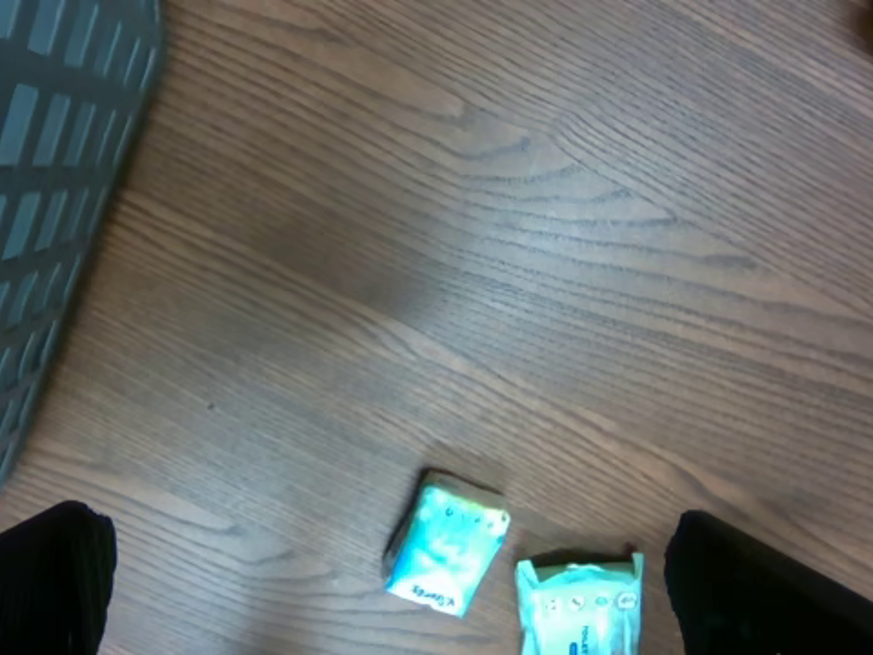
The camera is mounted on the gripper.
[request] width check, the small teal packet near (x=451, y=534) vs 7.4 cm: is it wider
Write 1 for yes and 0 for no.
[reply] 0
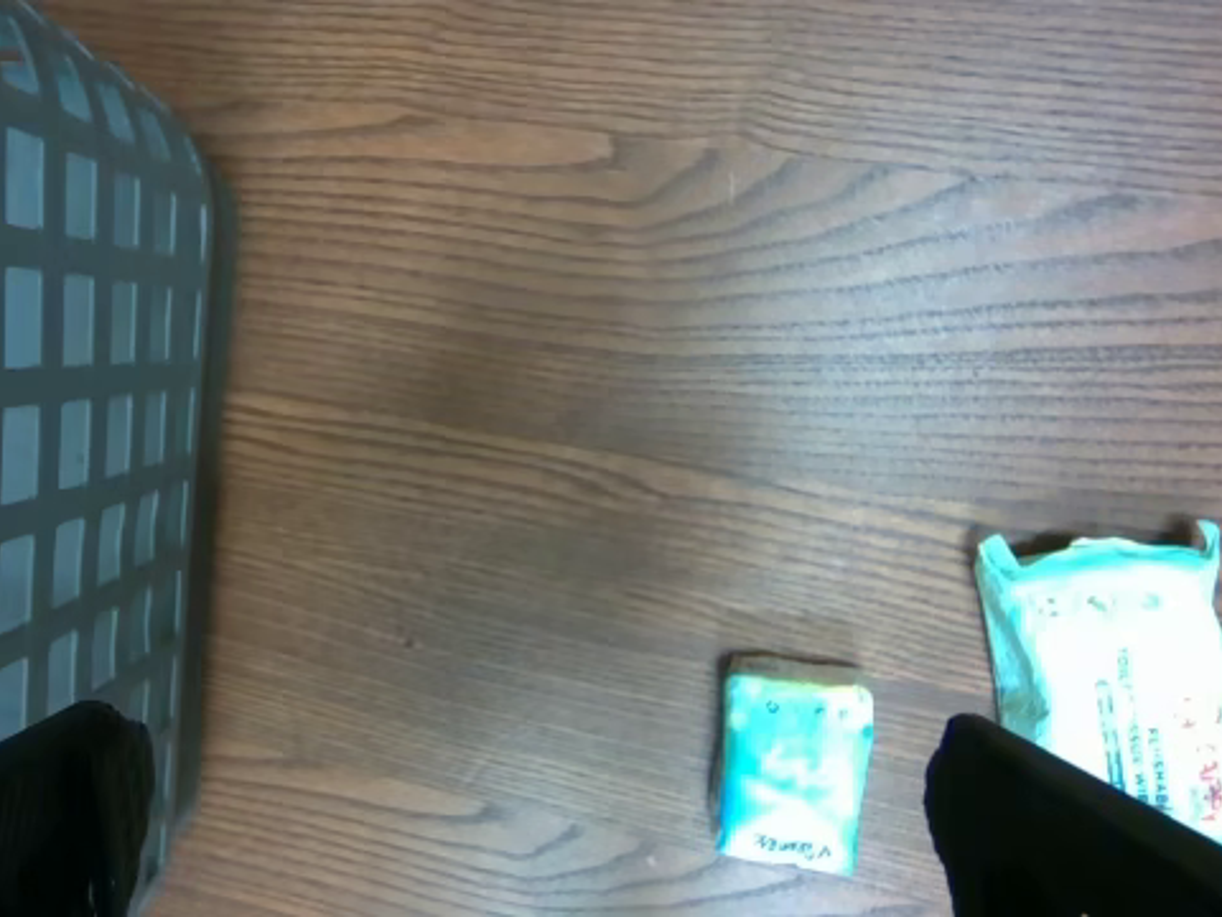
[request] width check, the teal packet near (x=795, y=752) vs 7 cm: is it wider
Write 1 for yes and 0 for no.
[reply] 0
